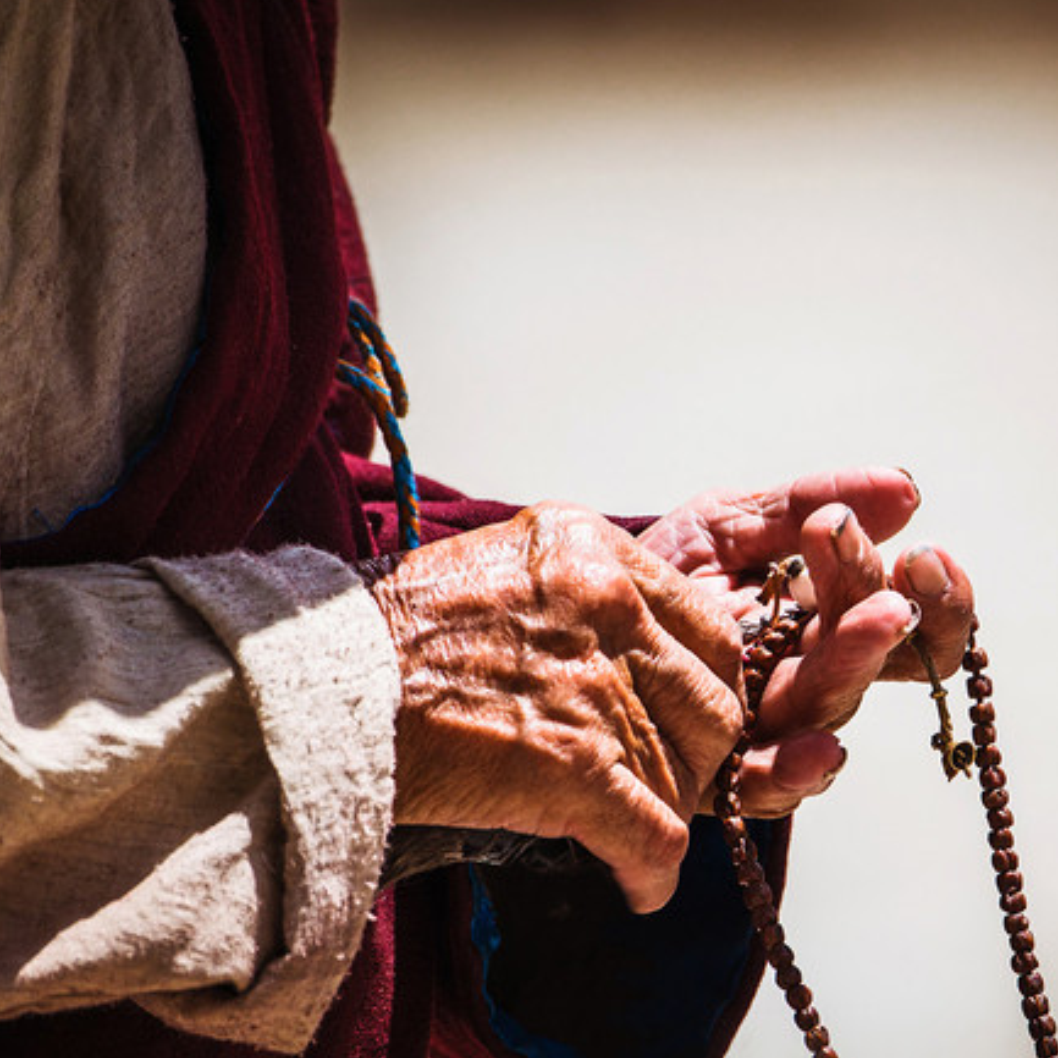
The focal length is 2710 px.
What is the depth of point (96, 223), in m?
0.76
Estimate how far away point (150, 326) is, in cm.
77.3
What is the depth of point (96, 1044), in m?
0.75
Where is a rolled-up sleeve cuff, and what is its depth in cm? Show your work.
Pixel: (316, 770)
Edge pixels: (296, 1049), (306, 550)
Span in the image = √((306 − 296)² + (1049 − 550)²) = 499 px
Real span ≈ 12.8 cm
Depth = focal length × real span / span in the image = 2710 × 12.8 / 499 = 69.5 cm
